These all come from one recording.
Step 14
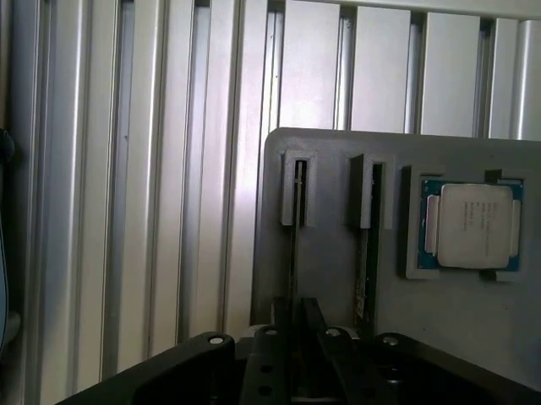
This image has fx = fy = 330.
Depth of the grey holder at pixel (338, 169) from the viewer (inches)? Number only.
6.9
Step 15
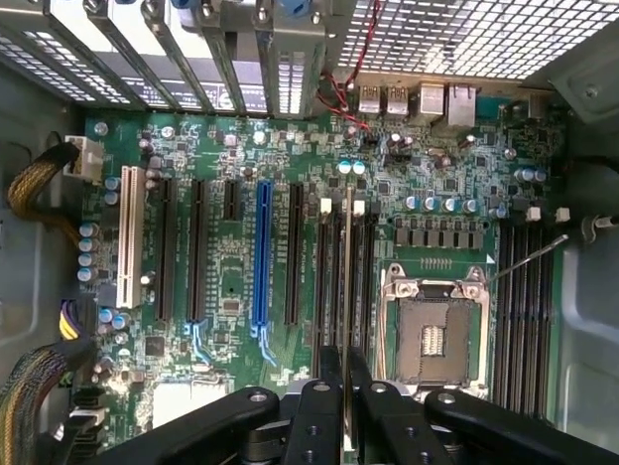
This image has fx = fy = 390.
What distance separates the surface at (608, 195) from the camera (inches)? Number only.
9.2
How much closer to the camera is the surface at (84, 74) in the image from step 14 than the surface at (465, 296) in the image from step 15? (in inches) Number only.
3.3
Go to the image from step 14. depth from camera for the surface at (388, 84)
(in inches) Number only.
7.2
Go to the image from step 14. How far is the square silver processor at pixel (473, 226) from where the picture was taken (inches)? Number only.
6.5
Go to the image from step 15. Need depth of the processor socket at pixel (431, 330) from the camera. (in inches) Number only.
10.2
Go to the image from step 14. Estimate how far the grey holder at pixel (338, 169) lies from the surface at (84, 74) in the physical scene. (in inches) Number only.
5.7
